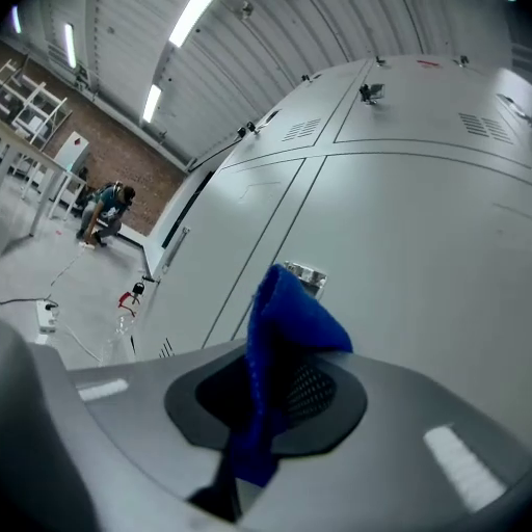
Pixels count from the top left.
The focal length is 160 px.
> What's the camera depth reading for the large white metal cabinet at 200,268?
21.6 cm
